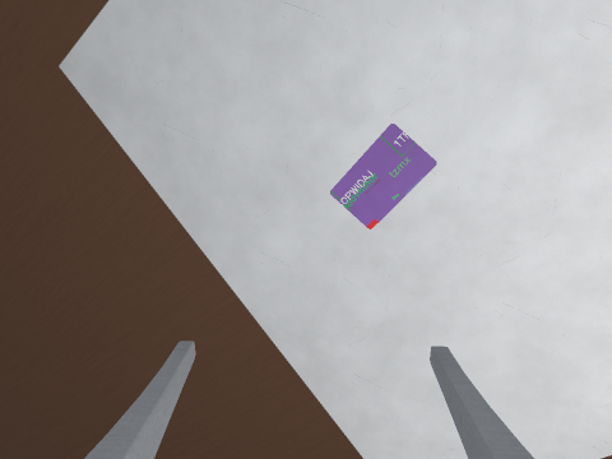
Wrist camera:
Input: How much more depth does point (92, 425) have than point (453, 239)? No need to be exact.
Output: 159 centimetres
Input: Quick one: point (149, 13) nearer the lens than point (152, 288)?
Output: Yes
Input: Estimate the camera's range to the card seen at (383, 176). No need to be exact.
Output: 36 centimetres
Input: Looking at this photo, what's the depth of point (395, 142)? No need to be exact.
Output: 35 centimetres
Input: Camera distance of point (440, 293)? No need to be exact.
Output: 38 centimetres
